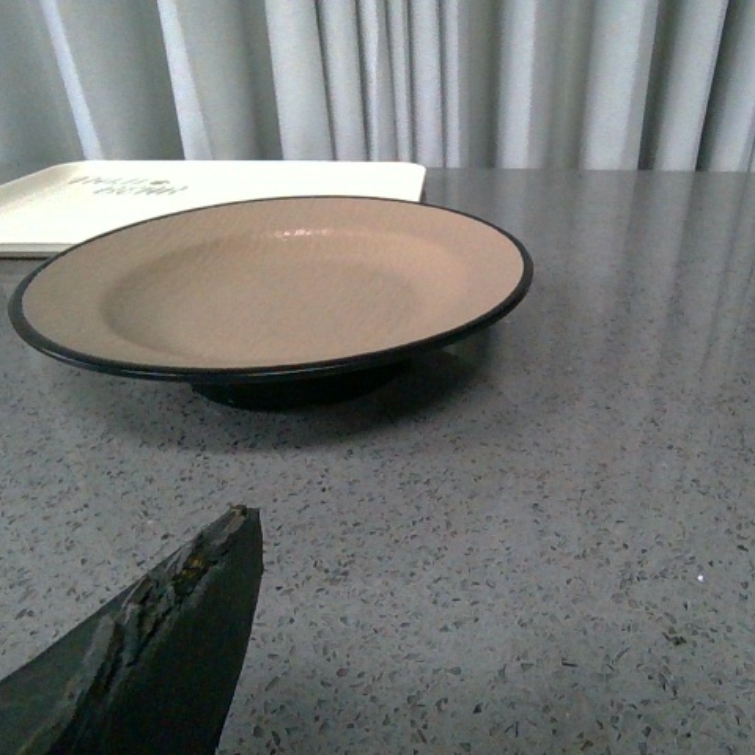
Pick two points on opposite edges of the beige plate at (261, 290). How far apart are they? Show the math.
Physical span ≈ 20.9 cm
Edge pixels: (11, 310), (531, 267)
Apparent span = √((531 − 11)² + (310 − 267)²) = 522 px
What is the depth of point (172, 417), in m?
0.26
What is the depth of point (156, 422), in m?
0.26
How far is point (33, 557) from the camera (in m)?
0.19
